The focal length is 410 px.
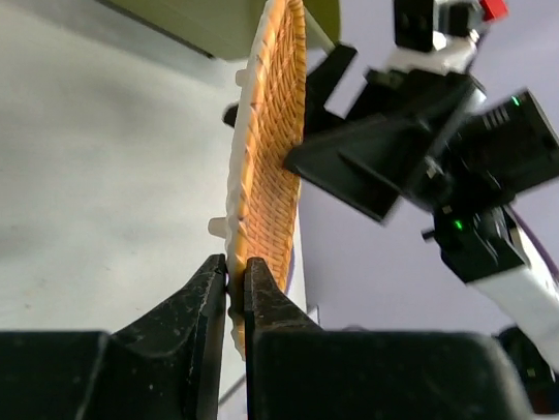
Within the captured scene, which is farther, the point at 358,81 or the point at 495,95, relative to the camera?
the point at 358,81

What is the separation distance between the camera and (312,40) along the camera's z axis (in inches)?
18.07

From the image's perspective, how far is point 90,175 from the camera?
0.331 m

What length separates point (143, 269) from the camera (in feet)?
1.269

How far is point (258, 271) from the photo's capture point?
122 mm

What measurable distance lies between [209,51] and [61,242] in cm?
31.5

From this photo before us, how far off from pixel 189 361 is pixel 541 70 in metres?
0.920

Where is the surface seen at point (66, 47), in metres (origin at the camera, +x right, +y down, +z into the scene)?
(-0.172, -0.132, 0.317)

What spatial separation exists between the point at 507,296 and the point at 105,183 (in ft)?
1.290

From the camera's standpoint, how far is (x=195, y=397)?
0.075 metres

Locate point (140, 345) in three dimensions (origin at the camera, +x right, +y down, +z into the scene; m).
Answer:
(-0.024, 0.023, 0.067)

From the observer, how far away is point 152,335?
0.074 m

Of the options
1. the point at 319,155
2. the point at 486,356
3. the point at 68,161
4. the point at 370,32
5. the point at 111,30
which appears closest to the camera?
the point at 486,356

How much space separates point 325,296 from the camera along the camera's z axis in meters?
0.949

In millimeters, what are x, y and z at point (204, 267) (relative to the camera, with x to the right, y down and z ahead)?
(-24, 18, 127)

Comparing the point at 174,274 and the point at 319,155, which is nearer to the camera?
the point at 319,155

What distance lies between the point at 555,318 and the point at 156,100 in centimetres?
46.5

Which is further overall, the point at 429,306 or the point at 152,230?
the point at 429,306

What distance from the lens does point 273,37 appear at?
15.8 centimetres

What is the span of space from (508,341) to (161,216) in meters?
0.447

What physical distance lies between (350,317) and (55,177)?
2.533 feet

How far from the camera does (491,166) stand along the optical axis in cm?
31.5

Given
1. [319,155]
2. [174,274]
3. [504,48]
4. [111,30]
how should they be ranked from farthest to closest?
[504,48] → [174,274] → [111,30] → [319,155]
